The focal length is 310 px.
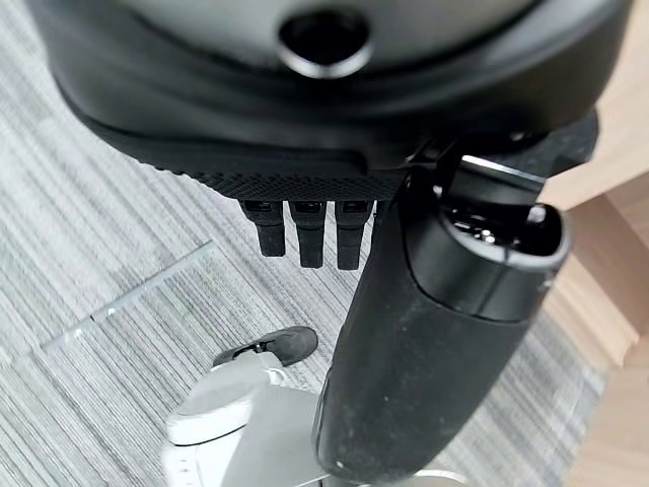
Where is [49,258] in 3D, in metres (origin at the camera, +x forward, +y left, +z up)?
(0.519, 0.486, -0.006)

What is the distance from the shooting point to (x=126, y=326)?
0.52 m

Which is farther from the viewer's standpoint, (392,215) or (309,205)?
(309,205)

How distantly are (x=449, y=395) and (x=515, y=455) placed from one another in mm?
764

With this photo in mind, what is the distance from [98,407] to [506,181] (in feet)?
2.13

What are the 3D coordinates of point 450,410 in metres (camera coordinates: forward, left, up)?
(0.070, -0.025, -0.035)

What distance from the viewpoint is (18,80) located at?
567 mm

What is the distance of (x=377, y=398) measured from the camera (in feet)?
0.24

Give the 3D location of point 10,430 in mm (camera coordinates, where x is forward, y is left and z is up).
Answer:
(453, 495, -266)

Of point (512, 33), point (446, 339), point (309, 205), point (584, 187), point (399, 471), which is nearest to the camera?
point (512, 33)

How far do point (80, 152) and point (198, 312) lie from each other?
1.198 ft

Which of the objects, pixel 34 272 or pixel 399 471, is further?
pixel 34 272

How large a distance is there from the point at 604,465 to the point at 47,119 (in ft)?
4.00

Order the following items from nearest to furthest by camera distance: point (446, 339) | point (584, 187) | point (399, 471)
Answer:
1. point (446, 339)
2. point (399, 471)
3. point (584, 187)

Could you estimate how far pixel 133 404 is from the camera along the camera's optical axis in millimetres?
502

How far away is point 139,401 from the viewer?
50.5 cm

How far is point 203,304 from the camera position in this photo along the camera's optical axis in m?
0.56

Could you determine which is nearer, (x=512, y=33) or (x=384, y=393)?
(x=512, y=33)

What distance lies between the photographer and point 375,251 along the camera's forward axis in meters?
0.07

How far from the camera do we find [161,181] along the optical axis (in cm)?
59.0

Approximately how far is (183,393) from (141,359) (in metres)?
0.09

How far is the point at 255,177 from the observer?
0.231 ft

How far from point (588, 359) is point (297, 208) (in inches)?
35.34
